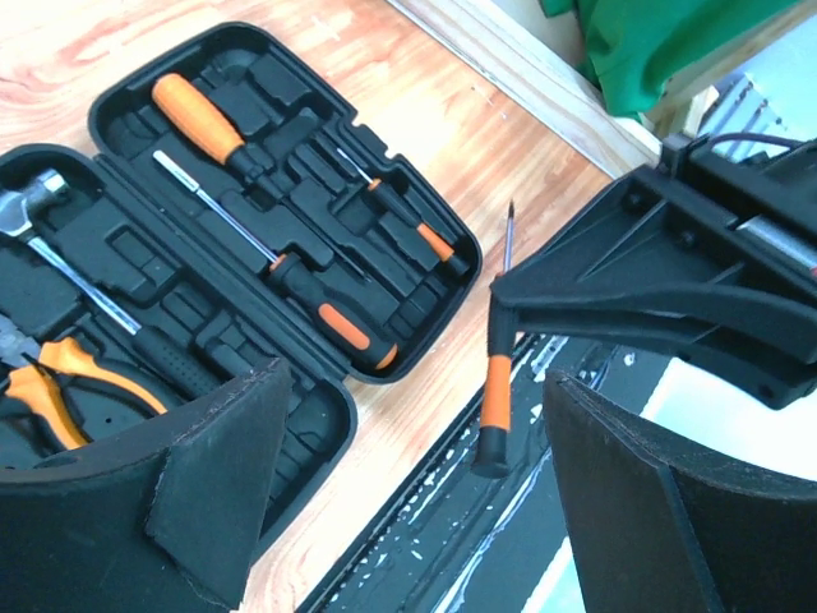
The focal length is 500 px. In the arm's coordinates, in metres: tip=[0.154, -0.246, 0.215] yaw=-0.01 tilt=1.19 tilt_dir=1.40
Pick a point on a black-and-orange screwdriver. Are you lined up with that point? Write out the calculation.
Black-and-orange screwdriver: pixel (494, 415)
Spot straight below the gripper: (306, 416)
Gap right in the image: about 0.046 m
Gap up in the image: about -0.009 m
Image right, in the arm's axes = (cos(yaw), sin(yaw)) = (cos(-0.01), sin(-0.01)) = (1.000, -0.010)
Image up, in the arm's axes = (-sin(yaw), cos(yaw)) = (0.010, 1.000)
Move = gap right * image right + gap up * image up = 0.046 * (1.000, -0.010) + (-0.009) * (0.010, 1.000) = (0.046, -0.009) m
New position = tip + move = (0.154, -0.246) + (0.046, -0.009) = (0.200, -0.255) m
Distance to move = sqrt(0.046^2 + (-0.009)^2) = 0.047 m
Lined up (within 0.02 m)? 0.047 >= 0.02, so no
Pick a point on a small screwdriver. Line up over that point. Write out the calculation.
Small screwdriver: pixel (381, 190)
Spot straight below the gripper: (306, 416)
Gap right in the image: about 0.036 m
Gap up in the image: about 0.159 m
Image right, in the arm's axes = (cos(yaw), sin(yaw)) = (cos(-0.01), sin(-0.01)) = (1.000, -0.010)
Image up, in the arm's axes = (-sin(yaw), cos(yaw)) = (0.010, 1.000)
Move = gap right * image right + gap up * image up = 0.036 * (1.000, -0.010) + 0.159 * (0.010, 1.000) = (0.038, 0.159) m
New position = tip + move = (0.154, -0.246) + (0.038, 0.159) = (0.192, -0.087) m
Distance to move = sqrt(0.038^2 + 0.159^2) = 0.163 m
Lined up before the move (within 0.02 m)? 0.163 >= 0.02, so no
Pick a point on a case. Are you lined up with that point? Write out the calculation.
Case: pixel (148, 243)
Spot straight below the gripper: (306, 416)
Gap right in the image: about -0.105 m
Gap up in the image: about 0.094 m
Image right, in the arm's axes = (cos(yaw), sin(yaw)) = (cos(-0.01), sin(-0.01)) = (1.000, -0.010)
Image up, in the arm's axes = (-sin(yaw), cos(yaw)) = (0.010, 1.000)
Move = gap right * image right + gap up * image up = -0.105 * (1.000, -0.010) + 0.094 * (0.010, 1.000) = (-0.104, 0.095) m
New position = tip + move = (0.154, -0.246) + (-0.104, 0.095) = (0.050, -0.151) m
Distance to move = sqrt((-0.104)^2 + 0.095^2) = 0.141 m
Lined up (within 0.02 m)? 0.141 >= 0.02, so no
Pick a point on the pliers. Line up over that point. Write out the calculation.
Pliers: pixel (32, 386)
Spot straight below the gripper: (306, 416)
Gap right in the image: about -0.147 m
Gap up in the image: about 0.007 m
Image right, in the arm's axes = (cos(yaw), sin(yaw)) = (cos(-0.01), sin(-0.01)) = (1.000, -0.010)
Image up, in the arm's axes = (-sin(yaw), cos(yaw)) = (0.010, 1.000)
Move = gap right * image right + gap up * image up = -0.147 * (1.000, -0.010) + 0.007 * (0.010, 1.000) = (-0.147, 0.008) m
New position = tip + move = (0.154, -0.246) + (-0.147, 0.008) = (0.007, -0.238) m
Distance to move = sqrt((-0.147)^2 + 0.008^2) = 0.147 m
Lined up before the move (within 0.02 m)? 0.147 >= 0.02, so no
